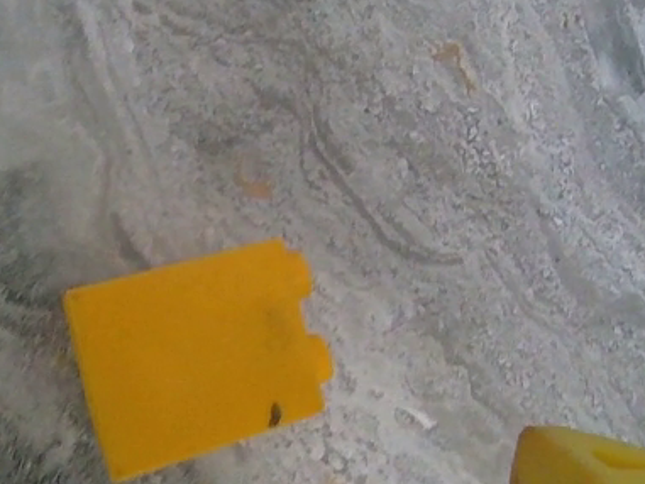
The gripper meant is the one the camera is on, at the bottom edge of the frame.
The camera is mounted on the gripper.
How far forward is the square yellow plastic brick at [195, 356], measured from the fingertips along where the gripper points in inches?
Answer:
0.8 in
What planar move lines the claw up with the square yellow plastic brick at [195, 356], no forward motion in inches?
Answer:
0.3 in to the left, then 0.1 in up
